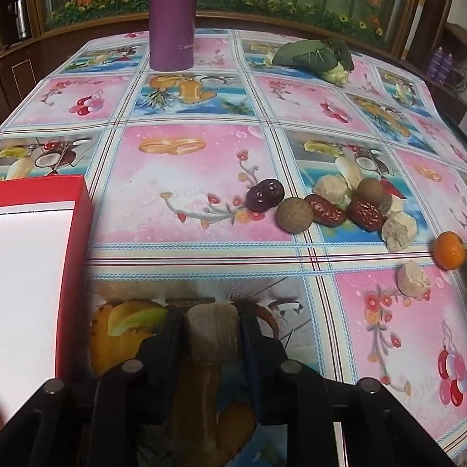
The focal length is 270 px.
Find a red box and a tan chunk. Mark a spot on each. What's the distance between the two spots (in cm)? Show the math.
Red box: at (76, 231), depth ~ 12.4 cm
Tan chunk: at (212, 337), depth ~ 11.3 cm
Gap across the image ~ 8.5 cm
Depth gap = 12.4 - 11.3 = 1.1 cm
Straight-line distance = sqrt(gap across the image**2 + depth gap**2) = sqrt(8.5**2 + 1.1**2) = 8.6 cm
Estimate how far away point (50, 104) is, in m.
0.237
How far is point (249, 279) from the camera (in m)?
0.144
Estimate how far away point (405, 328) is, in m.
0.130
